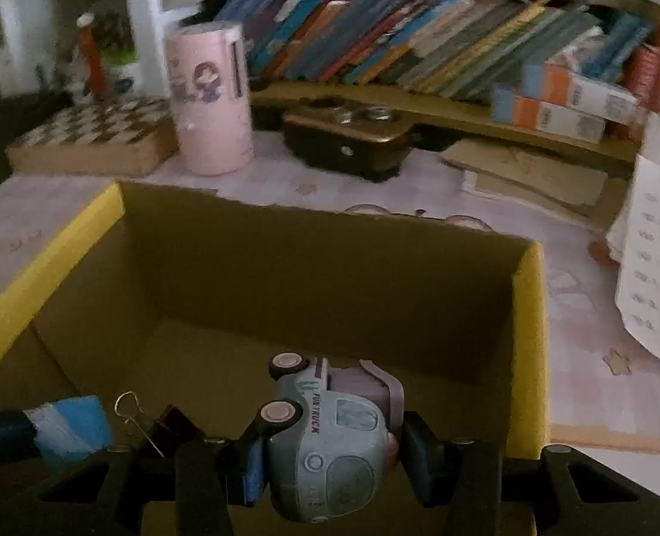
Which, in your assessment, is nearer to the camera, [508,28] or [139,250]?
[139,250]

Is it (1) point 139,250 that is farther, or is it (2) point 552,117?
(2) point 552,117

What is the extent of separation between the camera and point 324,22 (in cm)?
52.2

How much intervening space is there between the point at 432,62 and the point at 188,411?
0.502 metres

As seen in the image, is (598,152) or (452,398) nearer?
(452,398)

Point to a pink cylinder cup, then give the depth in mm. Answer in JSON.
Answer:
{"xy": [210, 100], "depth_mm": 412}

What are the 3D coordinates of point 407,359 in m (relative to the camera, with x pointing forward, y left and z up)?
(0.262, -0.047, -0.055)

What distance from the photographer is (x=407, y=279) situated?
0.724 ft

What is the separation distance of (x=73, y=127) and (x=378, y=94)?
41.7cm

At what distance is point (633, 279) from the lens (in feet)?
0.987

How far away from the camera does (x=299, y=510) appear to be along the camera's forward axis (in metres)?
0.100

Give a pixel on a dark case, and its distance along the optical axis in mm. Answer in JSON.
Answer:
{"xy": [346, 141], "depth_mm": 434}

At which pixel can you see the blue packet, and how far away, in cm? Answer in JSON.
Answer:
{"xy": [68, 434], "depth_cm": 11.6}

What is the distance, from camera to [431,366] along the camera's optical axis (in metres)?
0.260

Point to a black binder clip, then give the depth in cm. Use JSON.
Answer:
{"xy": [163, 423], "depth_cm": 22.8}

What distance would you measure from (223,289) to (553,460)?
228 millimetres

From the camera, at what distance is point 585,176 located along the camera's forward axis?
0.456m

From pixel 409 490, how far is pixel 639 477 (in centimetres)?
15.2

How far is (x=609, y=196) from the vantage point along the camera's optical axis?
1.419ft

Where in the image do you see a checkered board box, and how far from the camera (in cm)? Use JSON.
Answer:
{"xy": [93, 138], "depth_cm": 47.6}

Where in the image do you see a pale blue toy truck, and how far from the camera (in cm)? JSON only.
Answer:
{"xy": [331, 444], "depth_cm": 10.4}

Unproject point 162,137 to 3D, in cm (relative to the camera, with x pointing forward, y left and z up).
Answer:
(49.1, 19.9, 16.0)

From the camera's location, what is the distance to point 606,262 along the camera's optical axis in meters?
0.354
